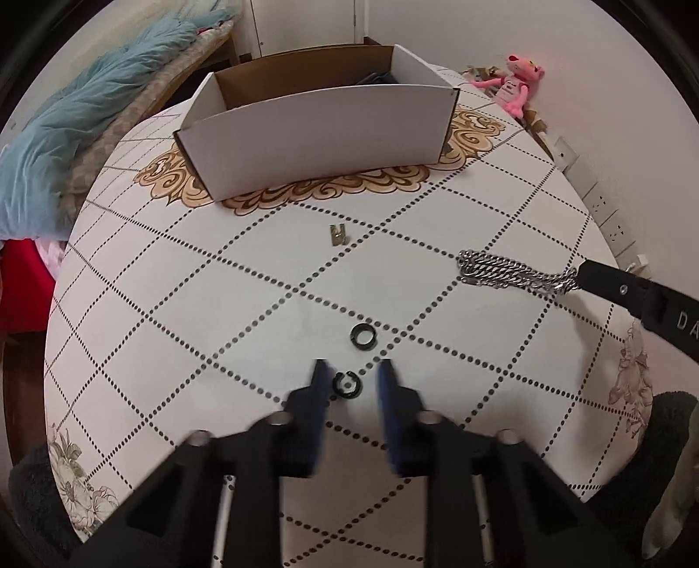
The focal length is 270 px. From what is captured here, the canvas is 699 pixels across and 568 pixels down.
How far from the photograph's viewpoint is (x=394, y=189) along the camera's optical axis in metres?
0.178

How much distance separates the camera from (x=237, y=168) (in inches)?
6.05

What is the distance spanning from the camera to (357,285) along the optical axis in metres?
0.149

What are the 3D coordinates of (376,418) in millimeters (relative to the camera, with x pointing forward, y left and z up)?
(121, -12, -59)

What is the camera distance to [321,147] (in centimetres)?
15.7

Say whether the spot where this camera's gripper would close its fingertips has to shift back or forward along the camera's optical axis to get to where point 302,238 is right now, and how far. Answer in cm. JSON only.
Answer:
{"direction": "forward", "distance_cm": 3.1}

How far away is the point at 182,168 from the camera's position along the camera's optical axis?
0.198 m

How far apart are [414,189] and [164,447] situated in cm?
23.6

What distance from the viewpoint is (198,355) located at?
0.133m

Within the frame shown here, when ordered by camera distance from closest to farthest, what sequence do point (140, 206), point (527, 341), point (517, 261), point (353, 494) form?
point (353, 494) < point (527, 341) < point (517, 261) < point (140, 206)

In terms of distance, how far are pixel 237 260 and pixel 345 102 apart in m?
0.117

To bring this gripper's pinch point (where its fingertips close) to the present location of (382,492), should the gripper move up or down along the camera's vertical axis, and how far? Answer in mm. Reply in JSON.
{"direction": "down", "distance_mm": 61}

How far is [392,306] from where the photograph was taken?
0.144 m

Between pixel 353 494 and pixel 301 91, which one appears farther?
pixel 301 91

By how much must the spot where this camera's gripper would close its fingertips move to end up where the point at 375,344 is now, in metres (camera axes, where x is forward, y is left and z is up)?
(0.005, -0.013, 0.010)

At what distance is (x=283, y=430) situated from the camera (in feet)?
0.241

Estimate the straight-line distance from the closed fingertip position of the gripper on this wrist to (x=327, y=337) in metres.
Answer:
0.020

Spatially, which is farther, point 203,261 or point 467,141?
point 467,141

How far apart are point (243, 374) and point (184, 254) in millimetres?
96

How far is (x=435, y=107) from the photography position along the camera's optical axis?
0.138m

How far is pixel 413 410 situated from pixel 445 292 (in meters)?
0.080

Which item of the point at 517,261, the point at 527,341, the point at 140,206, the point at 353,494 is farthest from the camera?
the point at 140,206

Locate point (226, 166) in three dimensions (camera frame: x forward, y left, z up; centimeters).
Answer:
(14.9, 8.3, 8.7)

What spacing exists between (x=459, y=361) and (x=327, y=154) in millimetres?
153

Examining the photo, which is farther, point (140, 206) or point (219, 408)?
point (140, 206)

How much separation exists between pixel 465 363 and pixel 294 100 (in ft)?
0.568

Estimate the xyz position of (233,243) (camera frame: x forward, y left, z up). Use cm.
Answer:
(16.1, 7.7, 3.5)
